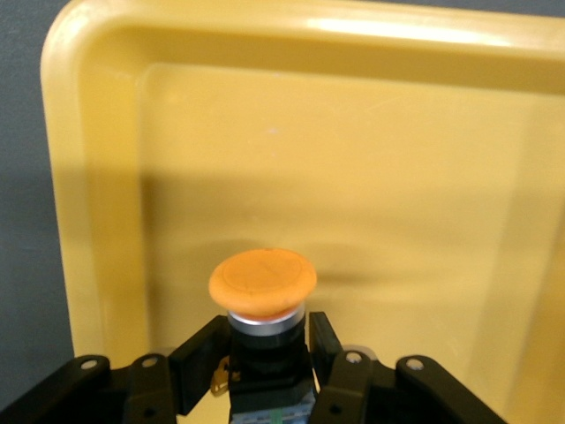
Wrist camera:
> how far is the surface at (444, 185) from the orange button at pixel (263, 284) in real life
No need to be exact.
Roughly 11 centimetres.
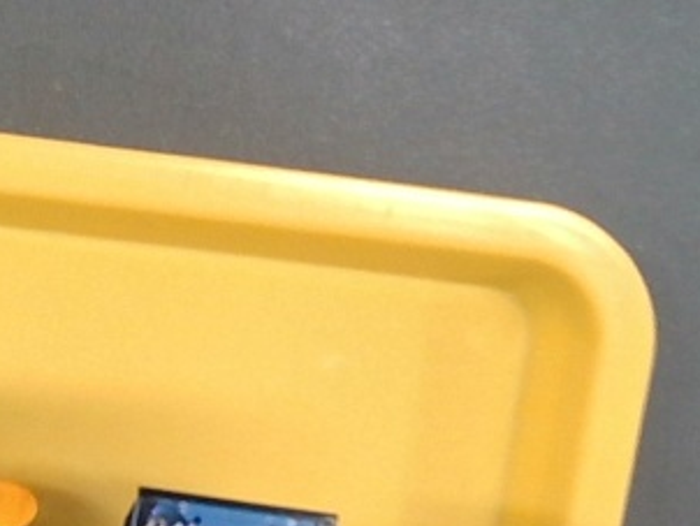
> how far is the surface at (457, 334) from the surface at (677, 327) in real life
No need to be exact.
Roughly 6 centimetres.
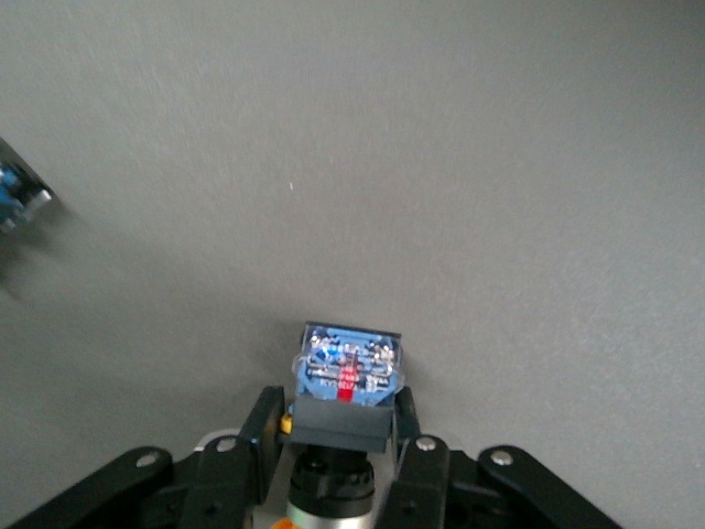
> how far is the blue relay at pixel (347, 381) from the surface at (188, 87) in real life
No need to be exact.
Roughly 14 centimetres.
